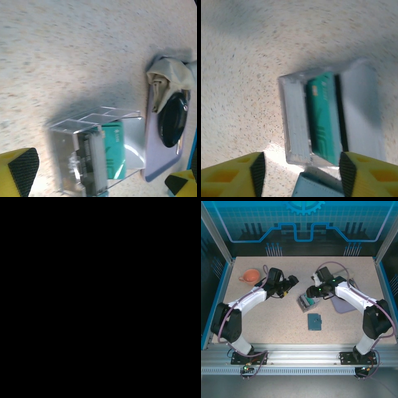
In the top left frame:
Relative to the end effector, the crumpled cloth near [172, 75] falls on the right.
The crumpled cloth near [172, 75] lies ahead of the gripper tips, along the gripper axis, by 0.239 m.
